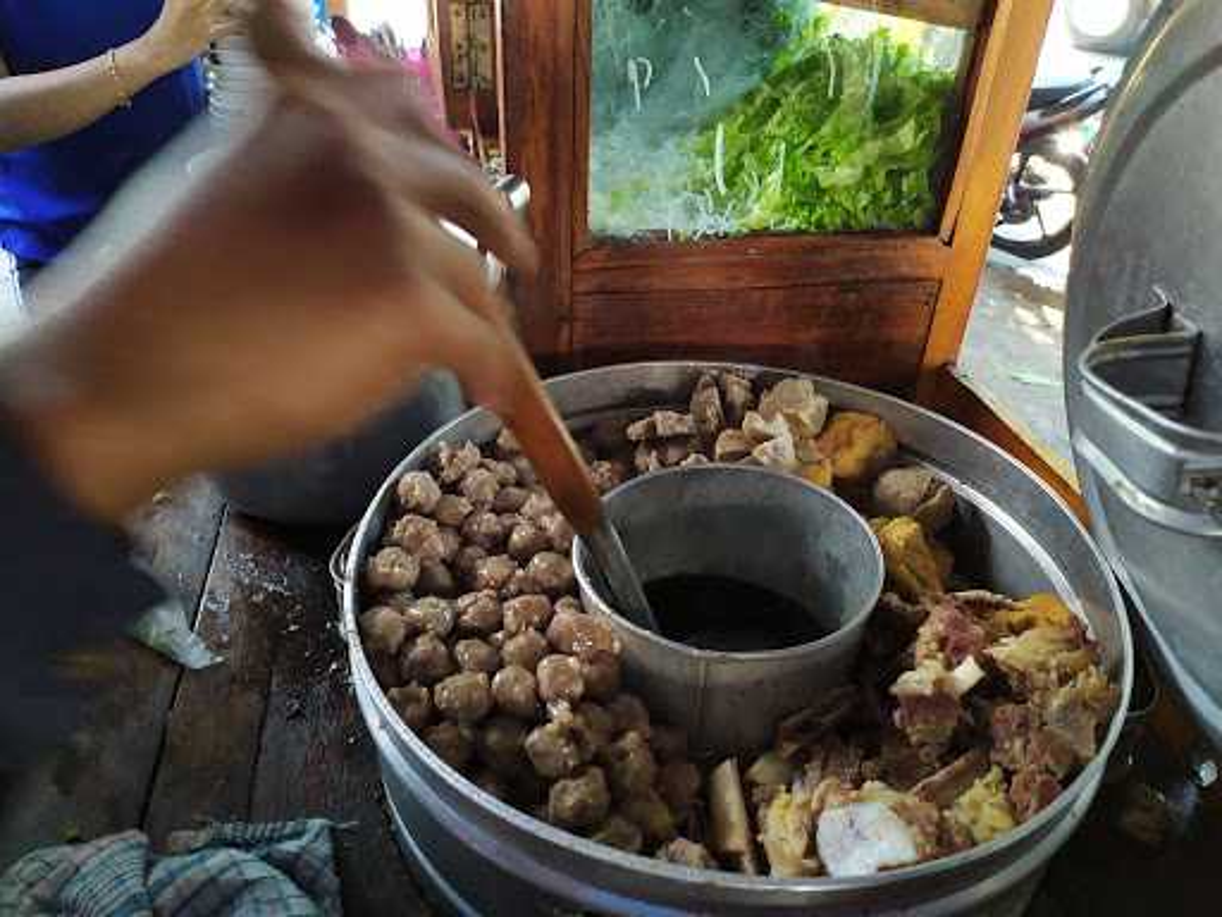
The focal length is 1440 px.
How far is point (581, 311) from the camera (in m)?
0.940
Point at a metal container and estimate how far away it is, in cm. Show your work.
Position in the image: (743, 552)
Edges: (733, 466), (748, 751)
Size in pixels = √((748 - 733)² + (751 - 466)²) = 285 px
True size ≈ 16.5 cm
Distance = focal length × true size / size in pixels = 1440 × 16.5 / 285 = 83.4 cm
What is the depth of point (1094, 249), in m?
0.692
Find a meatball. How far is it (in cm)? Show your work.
Position in the image: (581, 634)
Edges: (547, 626), (619, 645)
Size in pixels = √((619 - 547)² + (645 - 626)²) = 74 px
True size ≈ 3.9 cm
Distance = focal length × true size / size in pixels = 1440 × 3.9 / 74 = 75.9 cm
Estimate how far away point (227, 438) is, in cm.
50.5
